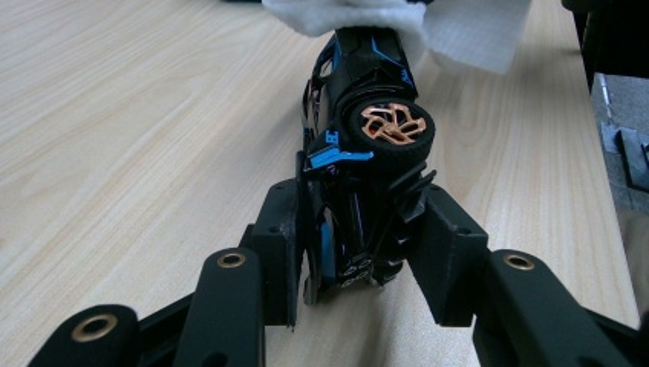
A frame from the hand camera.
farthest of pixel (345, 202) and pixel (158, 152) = Pixel (158, 152)
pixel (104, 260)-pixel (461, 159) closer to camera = Pixel (104, 260)
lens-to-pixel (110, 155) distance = 17 cm
